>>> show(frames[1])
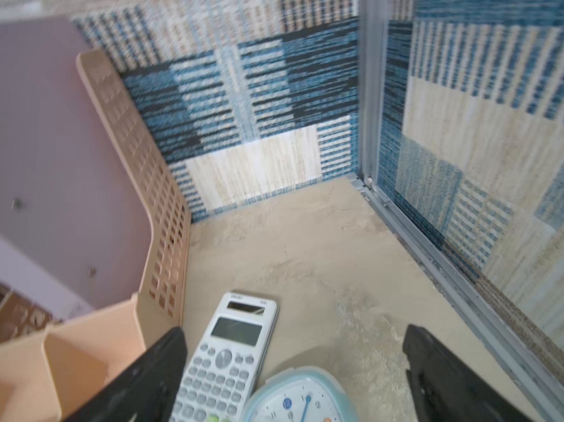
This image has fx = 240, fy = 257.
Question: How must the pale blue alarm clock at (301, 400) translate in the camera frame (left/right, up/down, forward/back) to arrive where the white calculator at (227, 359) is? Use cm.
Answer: left: 8.1 / up: 0.5 / forward: 4.9

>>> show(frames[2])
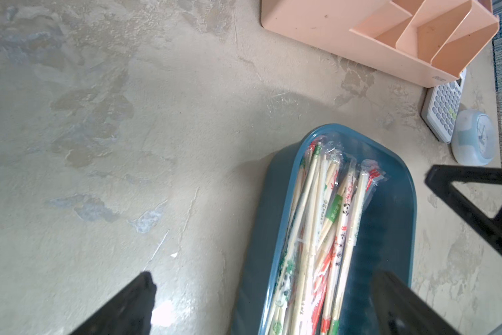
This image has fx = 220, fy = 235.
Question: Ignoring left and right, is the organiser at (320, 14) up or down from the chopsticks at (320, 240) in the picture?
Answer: up

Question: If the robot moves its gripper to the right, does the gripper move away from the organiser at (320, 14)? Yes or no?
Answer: No

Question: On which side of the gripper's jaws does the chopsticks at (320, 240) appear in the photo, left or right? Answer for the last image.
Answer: right

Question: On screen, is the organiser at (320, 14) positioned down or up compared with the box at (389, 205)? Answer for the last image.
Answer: up

